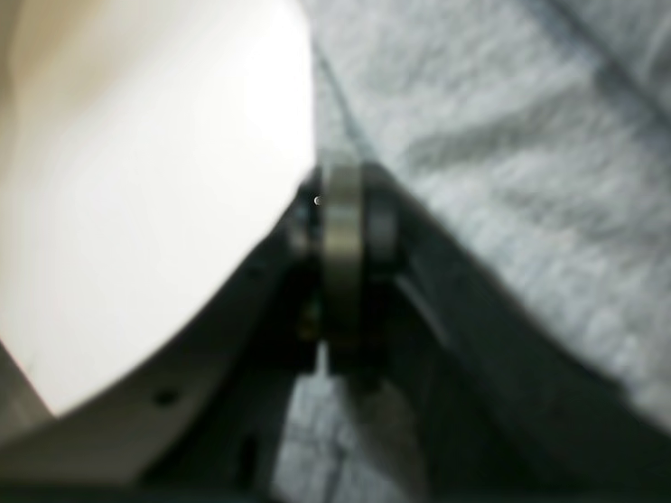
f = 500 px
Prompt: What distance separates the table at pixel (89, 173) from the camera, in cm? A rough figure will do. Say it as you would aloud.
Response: nineteen centimetres

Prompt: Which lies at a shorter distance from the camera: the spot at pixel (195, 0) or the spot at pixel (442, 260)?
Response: the spot at pixel (442, 260)

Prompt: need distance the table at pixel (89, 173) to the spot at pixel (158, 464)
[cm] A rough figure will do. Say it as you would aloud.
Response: seventeen centimetres

